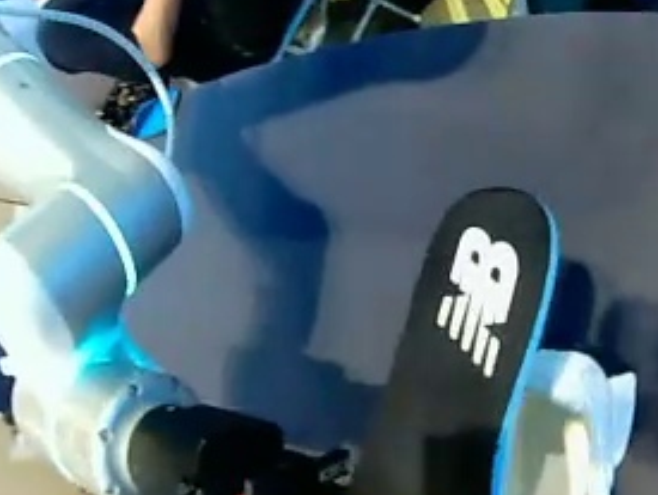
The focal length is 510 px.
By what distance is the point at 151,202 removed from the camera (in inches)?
13.76

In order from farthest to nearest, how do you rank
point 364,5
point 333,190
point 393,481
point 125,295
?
point 364,5 → point 333,190 → point 125,295 → point 393,481

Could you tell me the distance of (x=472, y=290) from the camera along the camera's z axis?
0.20 meters

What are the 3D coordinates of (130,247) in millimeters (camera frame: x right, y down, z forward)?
(-139, -5, 333)

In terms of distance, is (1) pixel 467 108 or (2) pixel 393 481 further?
(1) pixel 467 108

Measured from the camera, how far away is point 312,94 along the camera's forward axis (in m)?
0.62

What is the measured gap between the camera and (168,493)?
9.24 inches

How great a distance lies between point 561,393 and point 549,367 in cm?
2.2

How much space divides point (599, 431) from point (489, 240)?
0.17 meters

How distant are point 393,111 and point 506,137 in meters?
0.14

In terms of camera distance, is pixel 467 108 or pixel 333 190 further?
pixel 333 190

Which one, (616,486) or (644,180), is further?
(644,180)

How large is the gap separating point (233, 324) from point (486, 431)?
48.6 cm

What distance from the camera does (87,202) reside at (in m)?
0.32

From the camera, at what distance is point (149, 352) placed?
75.4 centimetres

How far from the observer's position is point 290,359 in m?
0.55

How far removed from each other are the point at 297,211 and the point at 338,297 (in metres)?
0.12

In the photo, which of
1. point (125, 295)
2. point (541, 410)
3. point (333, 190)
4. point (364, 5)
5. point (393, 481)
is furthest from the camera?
point (364, 5)

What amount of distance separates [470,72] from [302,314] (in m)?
0.31

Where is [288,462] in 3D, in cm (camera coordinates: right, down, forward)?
(-2.6, 11.0, 24.9)

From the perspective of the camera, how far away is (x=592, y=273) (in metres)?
0.36

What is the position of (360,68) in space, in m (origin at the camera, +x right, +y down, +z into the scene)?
(0.026, -0.212, 0.576)

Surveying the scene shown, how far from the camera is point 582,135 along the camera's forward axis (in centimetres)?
39.1
